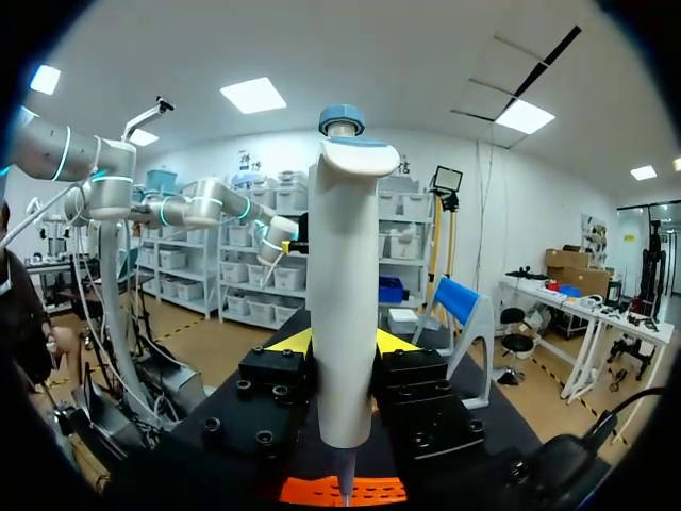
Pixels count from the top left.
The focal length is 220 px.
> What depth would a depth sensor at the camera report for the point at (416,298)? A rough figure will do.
It's about 2.2 meters away.
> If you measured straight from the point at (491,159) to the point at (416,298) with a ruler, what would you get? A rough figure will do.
Roughly 2.2 meters in a straight line.
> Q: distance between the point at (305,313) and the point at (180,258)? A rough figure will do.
Roughly 2.8 meters in a straight line.
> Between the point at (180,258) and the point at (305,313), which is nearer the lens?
The point at (305,313), it seems.
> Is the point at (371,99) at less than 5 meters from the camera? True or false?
true
